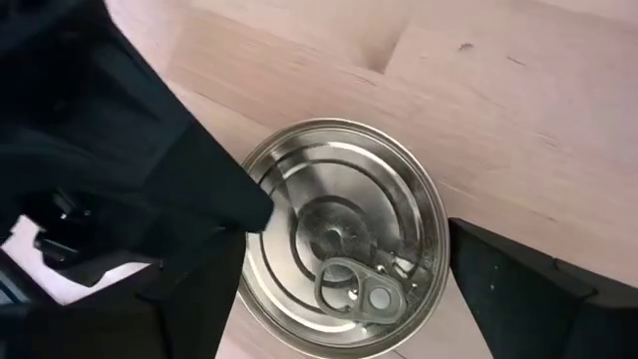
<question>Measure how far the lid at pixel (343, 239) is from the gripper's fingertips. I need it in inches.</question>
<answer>Measured at the fingertips, my distance to the lid at pixel (343, 239) is 0.6 inches.</answer>
